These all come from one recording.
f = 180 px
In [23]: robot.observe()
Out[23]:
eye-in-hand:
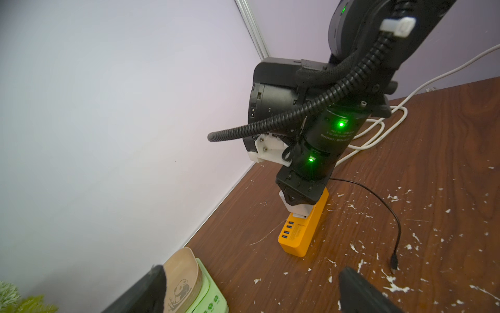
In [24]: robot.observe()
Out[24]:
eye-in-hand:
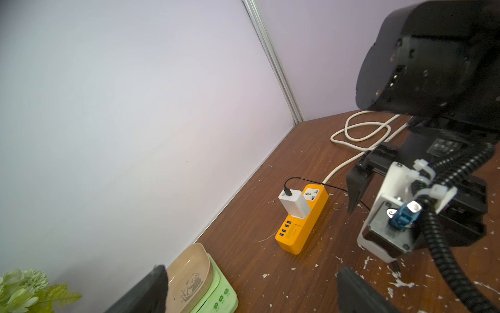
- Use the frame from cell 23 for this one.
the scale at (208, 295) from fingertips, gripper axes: 8.4 cm to the left, then 27.6 cm down, then 14.3 cm forward
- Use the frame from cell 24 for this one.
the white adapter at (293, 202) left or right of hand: Right
